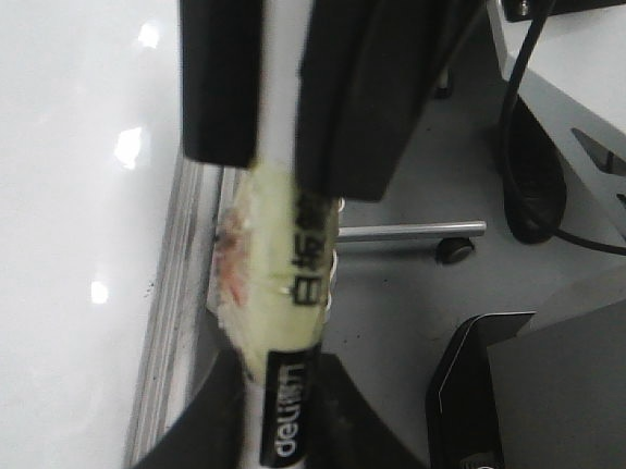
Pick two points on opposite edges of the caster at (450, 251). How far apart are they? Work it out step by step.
Real size ≈ 7.4 cm
Opposite edges: (436, 251), (474, 251)
Apparent size = 474 - 436 = 38 px
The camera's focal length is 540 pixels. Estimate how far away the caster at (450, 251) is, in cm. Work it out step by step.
Depth = focal length × real size / apparent size = 540 × 7.4 / 38 = 105.2 cm
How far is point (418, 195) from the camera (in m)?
1.173
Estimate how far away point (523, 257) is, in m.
1.078
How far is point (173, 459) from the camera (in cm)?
7.3
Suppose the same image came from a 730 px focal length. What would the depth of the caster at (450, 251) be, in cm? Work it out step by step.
Depth = focal length × real size / apparent size = 730 × 7.4 / 38 = 142.2 cm
